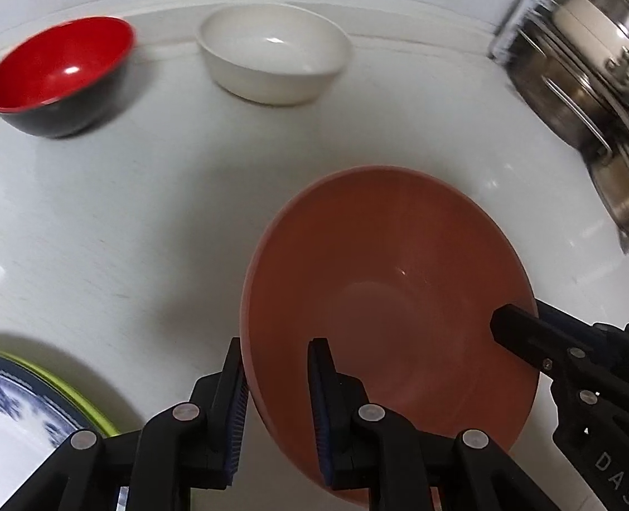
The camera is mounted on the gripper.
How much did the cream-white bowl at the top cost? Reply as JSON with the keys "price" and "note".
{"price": null, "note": "I can't tell the price from the photo"}
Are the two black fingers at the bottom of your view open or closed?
Open, with a gap between them
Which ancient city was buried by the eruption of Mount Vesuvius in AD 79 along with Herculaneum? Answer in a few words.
Pompeii
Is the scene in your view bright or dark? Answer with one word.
Bright
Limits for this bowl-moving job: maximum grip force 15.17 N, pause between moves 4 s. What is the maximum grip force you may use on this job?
The maximum grip force is 15.17 N.
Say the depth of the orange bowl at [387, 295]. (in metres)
about 0.167 metres
